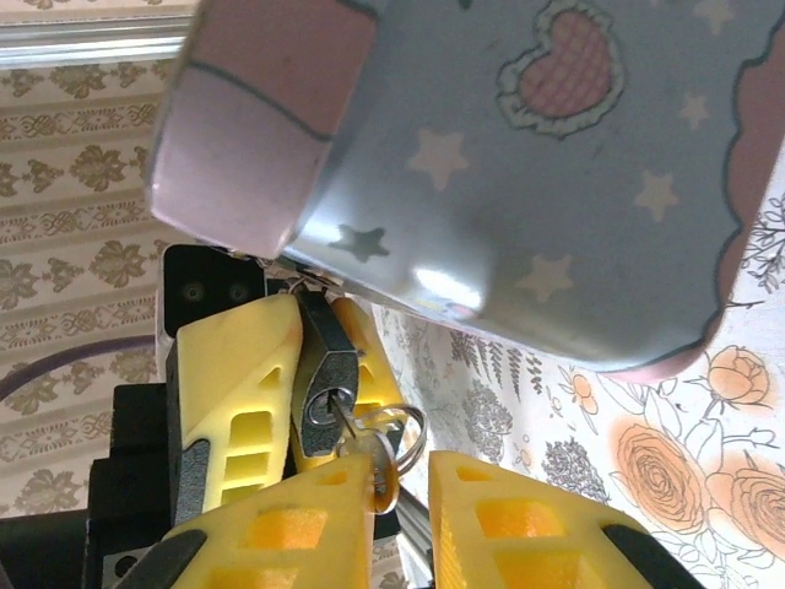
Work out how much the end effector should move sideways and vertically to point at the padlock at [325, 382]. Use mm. Approximately 17 mm to the left and 6 mm up.
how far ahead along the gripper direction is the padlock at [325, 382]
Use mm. 22 mm in the pointing direction.
